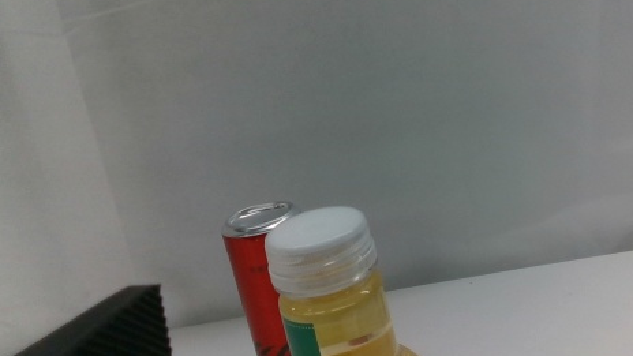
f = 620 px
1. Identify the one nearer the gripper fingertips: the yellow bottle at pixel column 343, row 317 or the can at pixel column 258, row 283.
the yellow bottle
